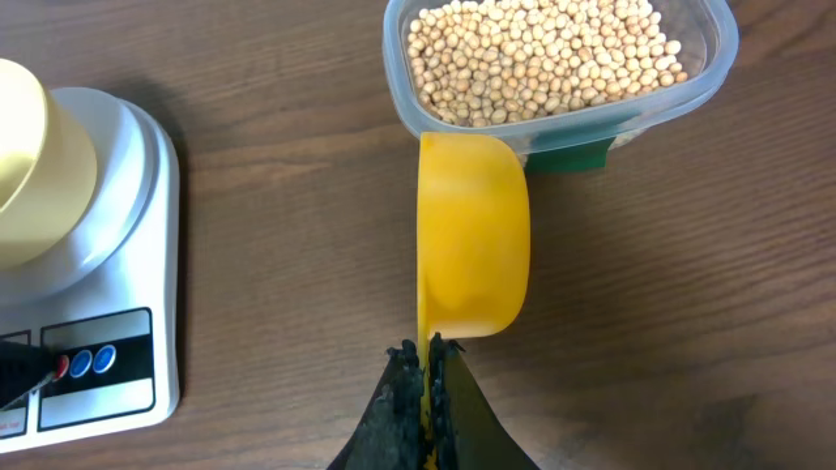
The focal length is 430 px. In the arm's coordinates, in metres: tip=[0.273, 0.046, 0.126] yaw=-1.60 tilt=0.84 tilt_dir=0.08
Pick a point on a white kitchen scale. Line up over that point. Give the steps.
White kitchen scale: pixel (88, 298)
Spot straight below the gripper: (443, 403)
Offset right in the image ≈ -0.202 m
Offset up in the image ≈ 0.052 m
Image right, in the arm's axes = (cos(yaw), sin(yaw)) = (cos(-1.60), sin(-1.60)) = (-0.029, -1.000)
Image up, in the arm's axes = (-sin(yaw), cos(yaw)) = (1.000, -0.029)
Move = offset right × image right + offset up × image up = -0.202 × (-0.029, -1.000) + 0.052 × (1.000, -0.029) = (0.058, 0.200) m
Target = tip + move = (0.273, 0.046) + (0.058, 0.200) = (0.331, 0.246) m
Distance to move = √(0.058² + 0.200²) = 0.208 m
Lined up before the move (within 0.02 m)? 0.208 ≥ 0.02, so no
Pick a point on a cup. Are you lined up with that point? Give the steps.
Cup: pixel (47, 154)
Spot straight below the gripper: (443, 403)
Offset right in the image ≈ -0.190 m
Offset up in the image ≈ 0.109 m
Image right, in the arm's axes = (cos(yaw), sin(yaw)) = (cos(-1.60), sin(-1.60)) = (-0.029, -1.000)
Image up, in the arm's axes = (-sin(yaw), cos(yaw)) = (1.000, -0.029)
Move = offset right × image right + offset up × image up = -0.190 × (-0.029, -1.000) + 0.109 × (1.000, -0.029) = (0.115, 0.187) m
Target = tip + move = (0.273, 0.046) + (0.115, 0.187) = (0.388, 0.233) m
Distance to move = √(0.115² + 0.187²) = 0.220 m
Lined up (within 0.02 m)? 0.220 ≥ 0.02, so no
